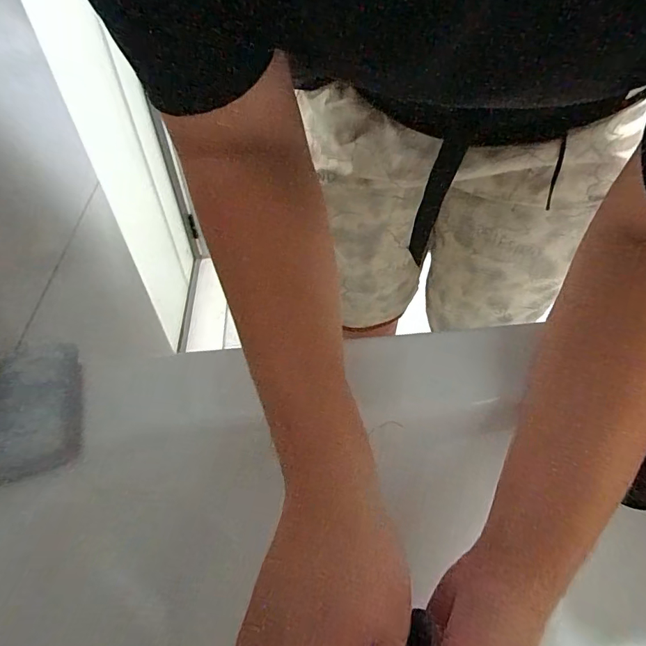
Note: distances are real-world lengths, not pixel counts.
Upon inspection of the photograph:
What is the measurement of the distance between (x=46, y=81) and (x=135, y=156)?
58.3 cm

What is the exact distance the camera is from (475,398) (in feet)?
1.105

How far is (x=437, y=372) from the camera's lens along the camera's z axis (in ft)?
1.149

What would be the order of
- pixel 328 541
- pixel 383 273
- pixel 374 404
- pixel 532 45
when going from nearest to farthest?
pixel 328 541
pixel 374 404
pixel 532 45
pixel 383 273

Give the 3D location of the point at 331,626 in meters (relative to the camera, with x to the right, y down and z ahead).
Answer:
(0.005, 0.158, 0.241)

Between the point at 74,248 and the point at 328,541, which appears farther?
the point at 74,248

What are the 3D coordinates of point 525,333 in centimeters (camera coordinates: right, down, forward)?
(15.6, 0.8, 33.6)

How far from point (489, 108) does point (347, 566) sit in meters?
0.442

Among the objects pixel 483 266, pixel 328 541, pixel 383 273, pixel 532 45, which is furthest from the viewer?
pixel 383 273

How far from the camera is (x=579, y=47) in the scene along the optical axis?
38.1 centimetres

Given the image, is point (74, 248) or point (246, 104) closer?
point (246, 104)

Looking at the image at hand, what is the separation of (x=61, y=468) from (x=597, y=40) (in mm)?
546

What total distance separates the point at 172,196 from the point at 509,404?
1.149 meters

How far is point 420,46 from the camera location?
458 millimetres

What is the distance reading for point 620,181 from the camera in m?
0.296

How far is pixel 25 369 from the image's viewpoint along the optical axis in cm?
32.7

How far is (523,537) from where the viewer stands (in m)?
0.273

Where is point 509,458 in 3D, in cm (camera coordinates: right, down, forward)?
(13.1, 9.4, 31.2)

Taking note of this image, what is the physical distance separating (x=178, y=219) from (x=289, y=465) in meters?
1.161

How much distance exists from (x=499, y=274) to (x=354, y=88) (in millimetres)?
285

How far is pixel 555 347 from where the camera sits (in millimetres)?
311

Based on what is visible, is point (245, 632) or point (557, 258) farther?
point (557, 258)

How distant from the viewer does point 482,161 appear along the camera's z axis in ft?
1.493
